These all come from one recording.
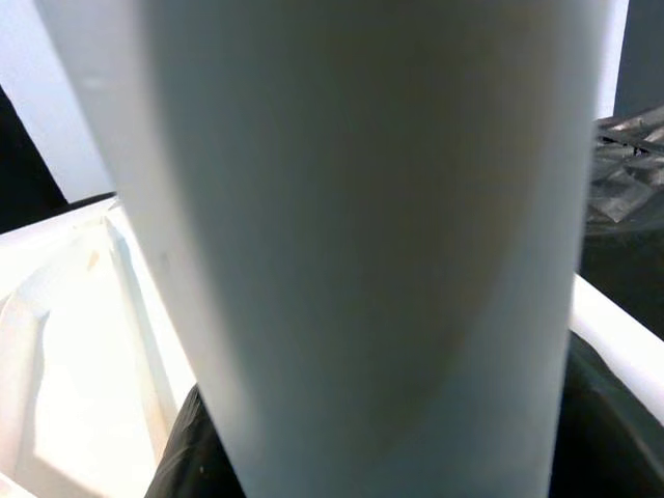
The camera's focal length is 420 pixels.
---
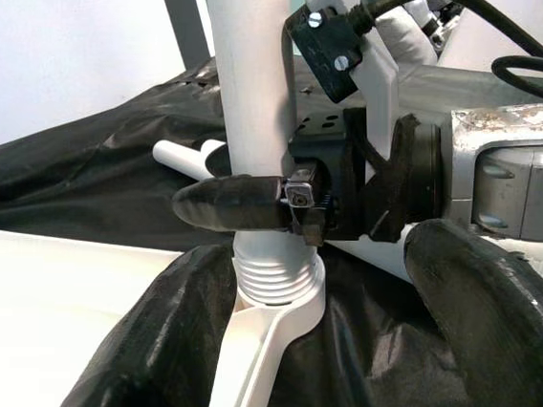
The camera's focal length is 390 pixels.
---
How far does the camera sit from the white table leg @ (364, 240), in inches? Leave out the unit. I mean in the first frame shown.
1.8
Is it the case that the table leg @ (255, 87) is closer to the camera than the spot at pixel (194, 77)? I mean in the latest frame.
Yes.
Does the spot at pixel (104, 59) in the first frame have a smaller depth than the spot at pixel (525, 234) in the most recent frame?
Yes.
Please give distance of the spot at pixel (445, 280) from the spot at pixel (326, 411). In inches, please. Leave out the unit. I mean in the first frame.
0.9
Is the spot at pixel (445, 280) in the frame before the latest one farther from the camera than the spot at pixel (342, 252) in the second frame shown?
No.
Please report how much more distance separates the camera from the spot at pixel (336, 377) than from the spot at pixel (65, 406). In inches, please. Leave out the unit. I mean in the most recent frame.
6.0
